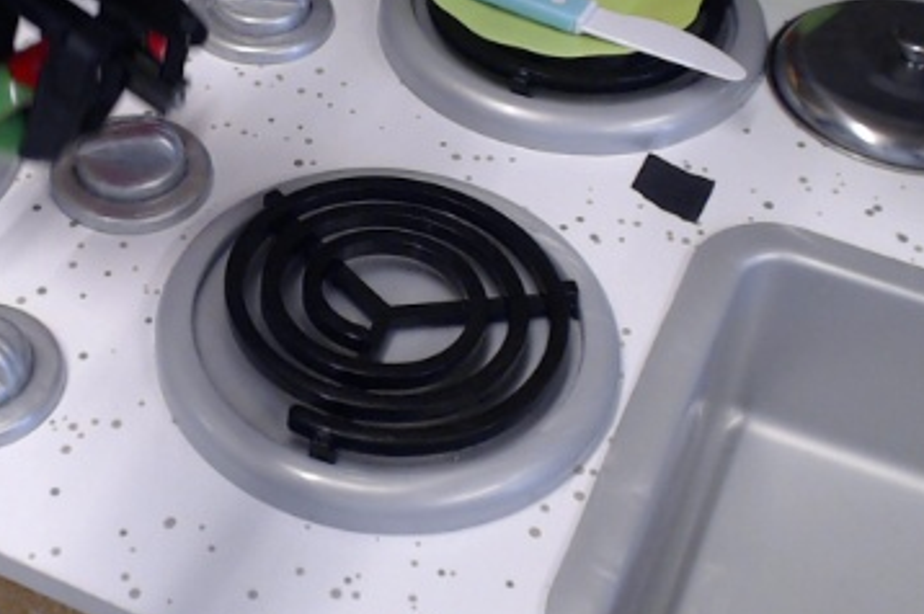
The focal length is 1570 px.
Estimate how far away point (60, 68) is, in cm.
43.0
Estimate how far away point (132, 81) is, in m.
0.431
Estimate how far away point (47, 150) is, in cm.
45.3
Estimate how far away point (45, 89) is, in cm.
43.8
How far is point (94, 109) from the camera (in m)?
0.465
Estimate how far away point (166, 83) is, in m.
0.426
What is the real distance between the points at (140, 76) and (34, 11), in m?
0.038
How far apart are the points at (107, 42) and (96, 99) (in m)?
0.041
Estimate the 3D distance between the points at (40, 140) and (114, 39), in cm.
4.3
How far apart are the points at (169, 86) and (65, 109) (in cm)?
3.2
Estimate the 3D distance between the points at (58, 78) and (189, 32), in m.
0.043
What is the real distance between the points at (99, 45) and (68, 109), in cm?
2.4
